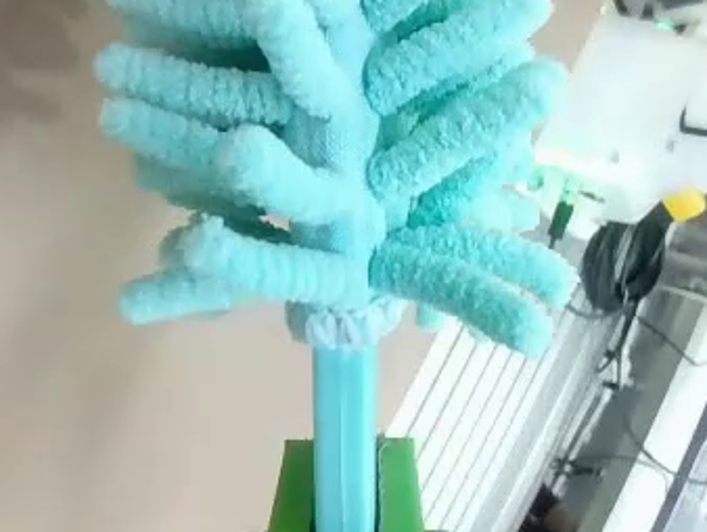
Give the depth of the point at (233, 99) relative to the camera.
A) 5 cm
B) 10 cm
B
For the log: distance between the point at (222, 214) and the point at (233, 99)? Roughly is fine.
2 cm
how far away is the point at (385, 244) from the camera in this shot
A) 4 cm
B) 7 cm
C) 2 cm
D) 11 cm
D
Please tell me the depth of the point at (222, 214) as seen from the camera.
A) 5 cm
B) 11 cm
C) 7 cm
D) 17 cm
B
I want to know how far the point at (396, 225) is from the camera.
A) 22 cm
B) 5 cm
C) 3 cm
D) 11 cm
D
Can you tell how much farther the camera is from the point at (542, 47) than from the point at (312, 510)?
A) 22 cm
B) 12 cm
A
